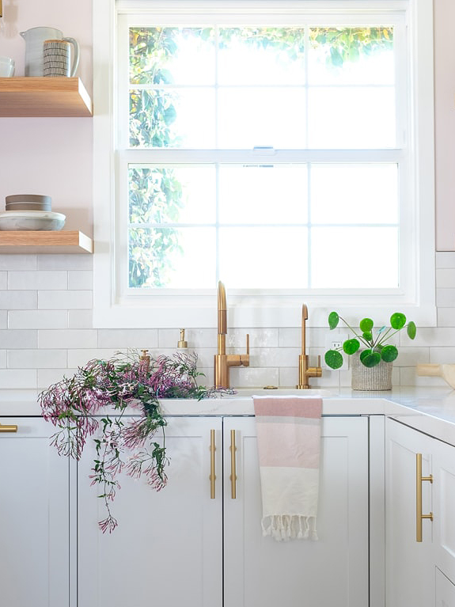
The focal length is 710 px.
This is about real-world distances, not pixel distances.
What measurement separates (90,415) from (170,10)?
5.76ft

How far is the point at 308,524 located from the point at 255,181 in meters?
1.46

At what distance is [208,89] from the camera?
301cm

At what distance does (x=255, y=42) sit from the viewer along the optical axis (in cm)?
303

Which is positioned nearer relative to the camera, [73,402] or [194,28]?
[73,402]

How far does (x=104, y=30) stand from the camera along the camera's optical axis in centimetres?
290

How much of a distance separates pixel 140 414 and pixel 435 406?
2.88ft

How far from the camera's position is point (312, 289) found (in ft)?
9.62

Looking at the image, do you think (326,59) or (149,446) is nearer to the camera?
(149,446)

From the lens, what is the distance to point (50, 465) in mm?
2191

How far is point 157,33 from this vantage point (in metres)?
3.02

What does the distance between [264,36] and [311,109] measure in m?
0.37

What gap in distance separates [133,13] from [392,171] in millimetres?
1258

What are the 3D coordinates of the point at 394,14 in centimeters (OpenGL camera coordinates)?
(69, 119, -300)

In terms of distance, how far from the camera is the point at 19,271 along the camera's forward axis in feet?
9.36

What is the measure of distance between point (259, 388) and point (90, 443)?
838mm

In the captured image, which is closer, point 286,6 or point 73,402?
point 73,402

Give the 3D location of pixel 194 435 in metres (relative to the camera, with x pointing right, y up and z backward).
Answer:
(-0.10, -0.41, -2.20)

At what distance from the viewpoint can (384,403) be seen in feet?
7.18

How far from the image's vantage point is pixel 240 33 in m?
3.02

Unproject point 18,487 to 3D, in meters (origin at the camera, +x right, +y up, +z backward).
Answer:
(-0.65, -0.57, -2.19)
